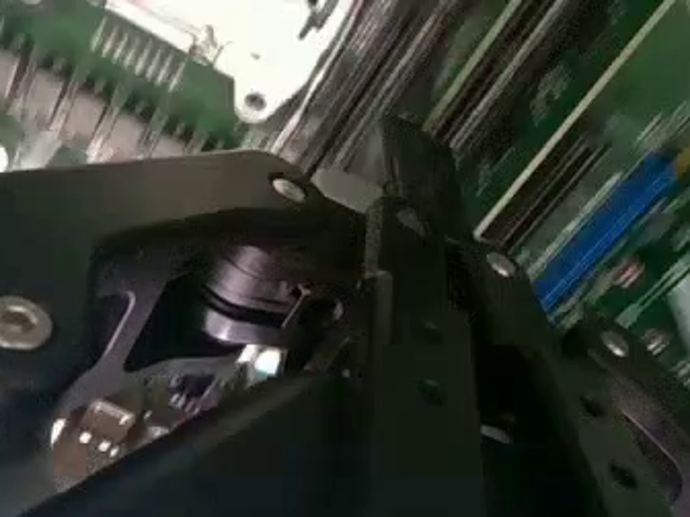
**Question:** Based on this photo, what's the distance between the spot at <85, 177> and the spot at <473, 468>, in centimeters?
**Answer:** approximately 5.6 centimeters

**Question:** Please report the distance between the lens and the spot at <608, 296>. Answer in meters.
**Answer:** approximately 0.208 meters

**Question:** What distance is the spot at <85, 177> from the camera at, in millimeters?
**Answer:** approximately 98 millimeters

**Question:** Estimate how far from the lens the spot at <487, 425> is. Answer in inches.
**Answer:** approximately 4.1 inches

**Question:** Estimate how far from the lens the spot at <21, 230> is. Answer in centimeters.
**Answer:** approximately 8.5 centimeters

